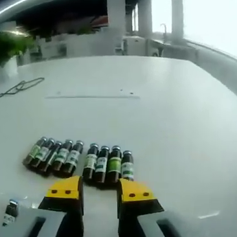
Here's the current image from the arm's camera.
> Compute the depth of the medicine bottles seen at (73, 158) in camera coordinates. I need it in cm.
19.6
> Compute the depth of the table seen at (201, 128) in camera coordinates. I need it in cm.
27.7
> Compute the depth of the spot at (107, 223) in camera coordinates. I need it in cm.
13.3
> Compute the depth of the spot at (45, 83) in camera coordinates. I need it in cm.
48.9
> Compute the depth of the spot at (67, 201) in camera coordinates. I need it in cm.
6.8
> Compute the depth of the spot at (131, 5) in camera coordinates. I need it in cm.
328.9
